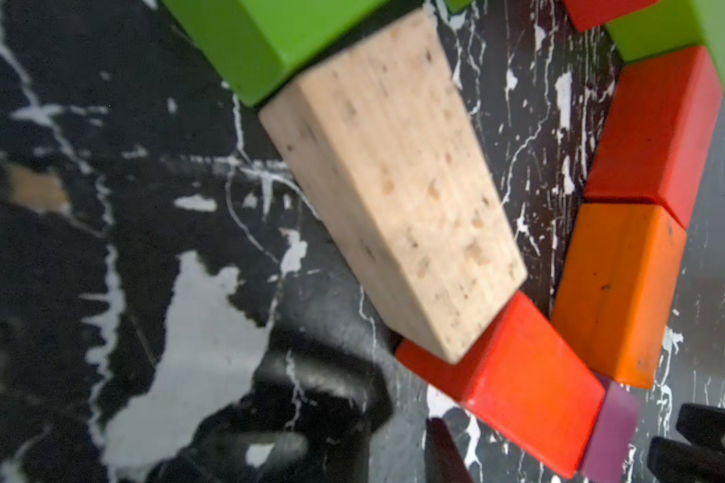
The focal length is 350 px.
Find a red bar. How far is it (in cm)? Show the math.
Position in the image: (521, 383)
Endpoints: (479, 419), (549, 322)
Span in pixels = sqrt((549 - 479)^2 + (419 - 322)^2) = 120 px
Actual span ≈ 2.9 cm
Distance from the camera = focal length * actual span / span in pixels = 350 * 2.9 / 120 = 8.5 cm
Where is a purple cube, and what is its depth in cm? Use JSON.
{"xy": [610, 433], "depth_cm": 11.0}
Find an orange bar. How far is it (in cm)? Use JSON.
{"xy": [615, 291], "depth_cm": 12.3}
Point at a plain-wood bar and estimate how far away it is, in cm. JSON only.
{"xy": [392, 181], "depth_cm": 6.2}
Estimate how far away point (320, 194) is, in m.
0.073
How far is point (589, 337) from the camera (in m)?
0.124
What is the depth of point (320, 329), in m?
0.087
